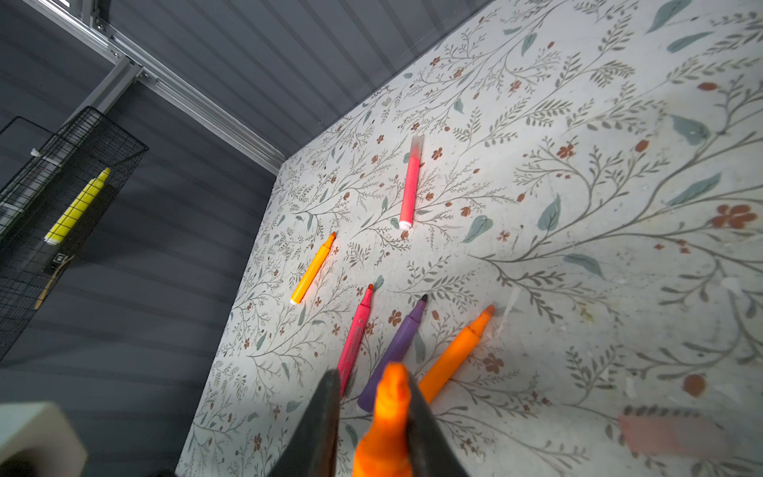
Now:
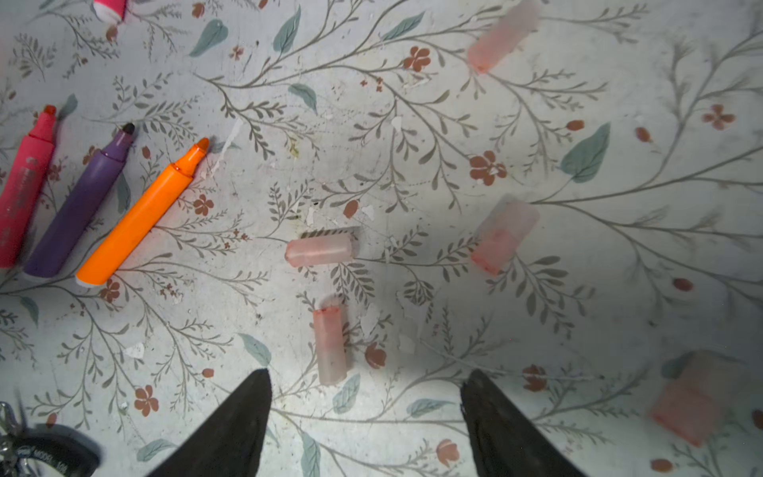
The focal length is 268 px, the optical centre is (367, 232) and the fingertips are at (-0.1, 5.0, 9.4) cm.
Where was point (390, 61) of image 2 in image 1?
[689, 223]
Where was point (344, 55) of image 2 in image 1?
[622, 225]
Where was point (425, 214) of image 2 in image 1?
out of view
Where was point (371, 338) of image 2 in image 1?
out of view
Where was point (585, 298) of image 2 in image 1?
out of view
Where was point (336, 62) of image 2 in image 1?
[615, 231]
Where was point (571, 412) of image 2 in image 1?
out of view
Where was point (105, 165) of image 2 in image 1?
[410, 325]
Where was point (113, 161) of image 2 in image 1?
[415, 322]
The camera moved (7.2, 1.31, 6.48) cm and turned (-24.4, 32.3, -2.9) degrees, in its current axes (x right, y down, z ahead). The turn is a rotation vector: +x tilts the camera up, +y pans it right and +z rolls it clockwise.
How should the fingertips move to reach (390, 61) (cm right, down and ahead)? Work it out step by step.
In image 1: (689, 223)
Lens distortion: small
Without the rotation = (689, 223) rotated by (24.4, -32.3, 2.9) degrees = (467, 132)
Disparity in x = 467 - 390 = 77 px
Pixels from centre = 467 - 367 = 100 px
Depth = (focal length * move right - pixels from centre * move ahead) / disparity = (268 * 7.2 - 100 * 6.48) / 77 = (1929.6 - 648) / 77 = 1281.6 / 77 = 16.6 cm
Right of the camera ≈ 1.4 cm
Down from the camera ≈ -10.0 cm
From the fingertips = (right, down, depth) - fingertips = (1.4, -10.0, 16.6) - (-0.1, 5.0, 9.4) = (1.5, -15.0, 7.2) cm
Between the fingers? no
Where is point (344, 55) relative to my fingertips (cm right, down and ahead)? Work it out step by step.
In image 1: (622, 225)
Lens distortion: small
Without the rotation = (622, 225) rotated by (24.4, -32.3, 2.9) degrees = (432, 126)
Disparity in x = 432 - 344 = 88 px
Pixels from centre = 432 - 367 = 65 px
Depth = (focal length * move right - pixels from centre * move ahead) / disparity = (268 * 7.2 - 65 * 6.48) / 88 = (1929.6 - 421.2) / 88 = 1508.4 / 88 = 17.1 cm
Right of the camera ≈ -1.5 cm
Down from the camera ≈ -10.6 cm
From the fingertips = (right, down, depth) - fingertips = (-1.5, -10.6, 17.1) - (-0.1, 5.0, 9.4) = (-1.4, -15.6, 7.7) cm
Between the fingers? no
